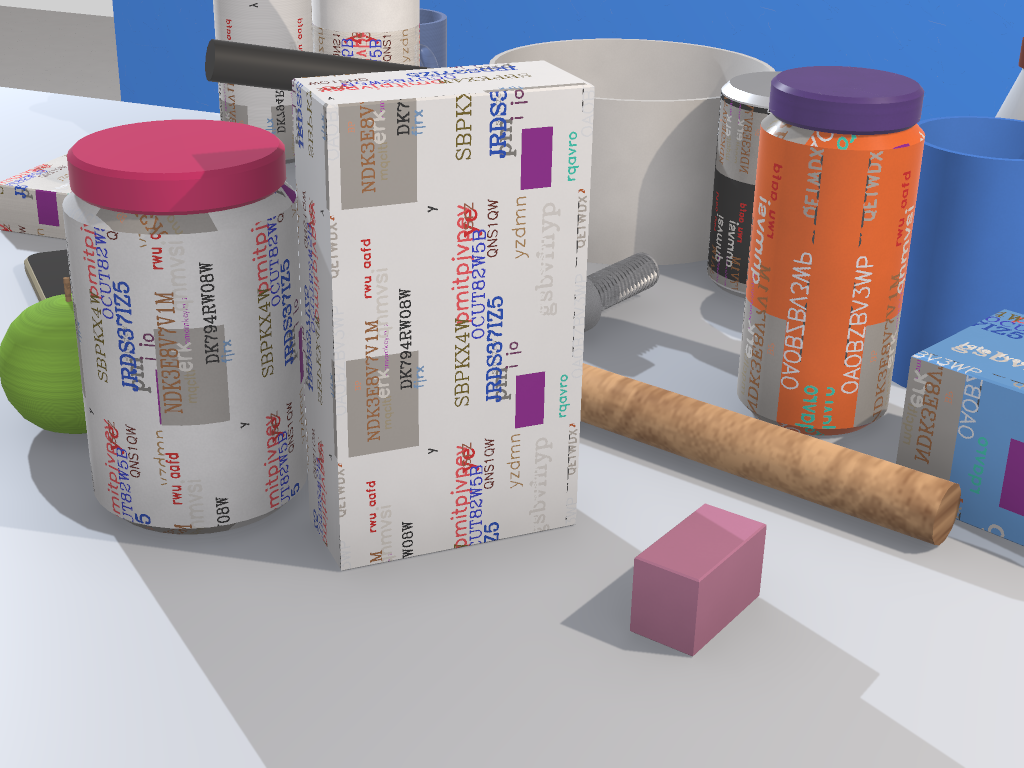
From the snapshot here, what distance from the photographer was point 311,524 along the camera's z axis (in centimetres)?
56.9

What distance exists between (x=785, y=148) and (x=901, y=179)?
48 mm

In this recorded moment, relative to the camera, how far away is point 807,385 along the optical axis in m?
0.634

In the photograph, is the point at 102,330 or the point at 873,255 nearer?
the point at 102,330

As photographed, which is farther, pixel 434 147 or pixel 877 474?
pixel 877 474

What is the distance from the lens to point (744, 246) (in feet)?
2.575

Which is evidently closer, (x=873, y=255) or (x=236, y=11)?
(x=873, y=255)

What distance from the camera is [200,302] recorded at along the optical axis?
517mm

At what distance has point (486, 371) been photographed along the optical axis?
529 millimetres

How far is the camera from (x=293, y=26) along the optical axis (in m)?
0.982

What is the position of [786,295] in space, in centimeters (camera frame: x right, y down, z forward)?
(11.5, -3.7, 62.3)

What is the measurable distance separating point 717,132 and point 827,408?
240mm

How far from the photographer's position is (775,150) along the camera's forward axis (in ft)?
1.996

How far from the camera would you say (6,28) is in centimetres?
589.9

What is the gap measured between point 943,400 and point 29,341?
0.365 m

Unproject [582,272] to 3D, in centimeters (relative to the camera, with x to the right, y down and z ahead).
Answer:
(2.5, -4.0, 52.8)

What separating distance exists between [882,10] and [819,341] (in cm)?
67.3

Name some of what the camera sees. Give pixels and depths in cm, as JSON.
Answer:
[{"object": "block", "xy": [697, 578], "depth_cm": 48.2}]
